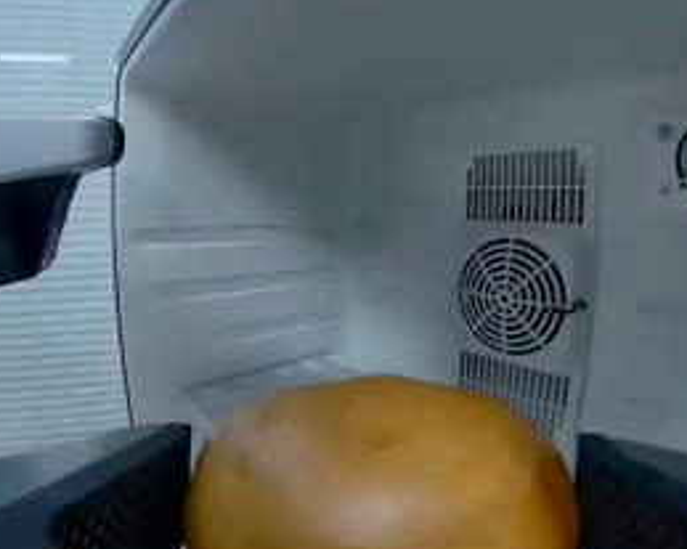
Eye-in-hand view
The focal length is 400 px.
What is the distance between pixel (14, 221) and pixel (550, 391), measured point to point?
(A) 0.748 m (B) 0.343 m
(B)
What is the distance between pixel (362, 91) and pixel (242, 99), measured point to point?
(A) 0.033 m (B) 0.093 m (C) 0.055 m
(B)
What is the distance between pixel (624, 301) and pixel (486, 149), measured point to point?
(A) 0.232 m (B) 0.139 m
(B)
Is pixel (14, 221) or pixel (242, 99) the nearer one?
(A) pixel (14, 221) (B) pixel (242, 99)
(A)
Camera distance of pixel (362, 91)?
(A) 0.270 m (B) 0.501 m
(A)
So how far away from us is pixel (486, 149) in this picture?
(A) 0.267 m (B) 0.545 m
(A)
Guess how far pixel (550, 391) is from the lens.
(A) 0.504 m (B) 0.249 m (C) 0.060 m (D) 0.123 m
(B)
Where along the depth axis is pixel (478, 205), counting from the camera?
(A) 0.175 m (B) 0.278 m (C) 0.110 m (D) 0.443 m
(B)
